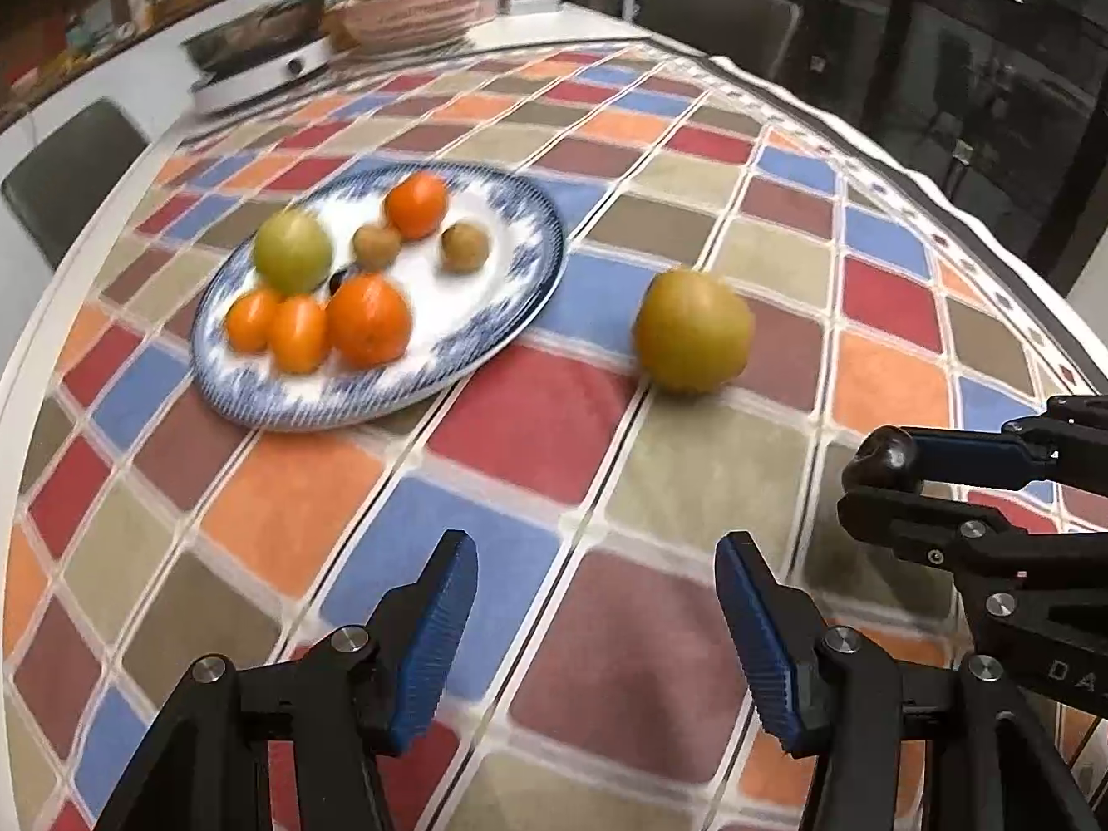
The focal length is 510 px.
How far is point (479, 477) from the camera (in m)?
0.187
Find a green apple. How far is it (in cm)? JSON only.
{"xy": [293, 253], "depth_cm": 22.2}
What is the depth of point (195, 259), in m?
0.281
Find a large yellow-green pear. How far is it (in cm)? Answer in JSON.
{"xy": [691, 330], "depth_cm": 18.4}
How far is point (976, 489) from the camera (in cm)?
18.4
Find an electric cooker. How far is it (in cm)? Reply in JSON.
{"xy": [262, 60], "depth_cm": 48.9}
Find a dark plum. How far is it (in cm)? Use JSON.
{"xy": [885, 452], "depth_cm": 14.3}
